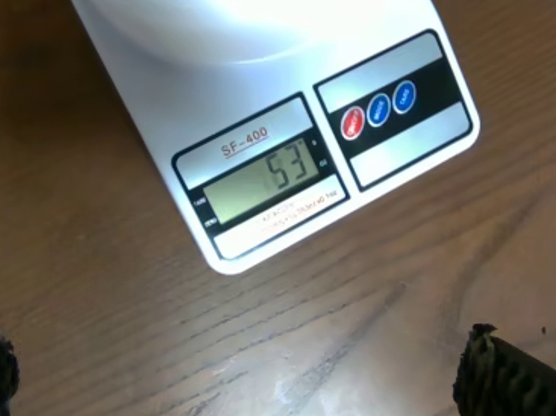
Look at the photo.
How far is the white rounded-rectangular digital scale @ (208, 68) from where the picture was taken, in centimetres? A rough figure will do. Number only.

21

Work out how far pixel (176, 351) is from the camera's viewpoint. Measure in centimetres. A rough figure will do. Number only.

24

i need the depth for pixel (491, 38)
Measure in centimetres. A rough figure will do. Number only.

27

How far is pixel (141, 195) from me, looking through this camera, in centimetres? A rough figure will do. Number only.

23

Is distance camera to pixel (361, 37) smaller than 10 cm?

No.

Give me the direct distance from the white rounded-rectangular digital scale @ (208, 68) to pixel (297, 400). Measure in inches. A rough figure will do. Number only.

6

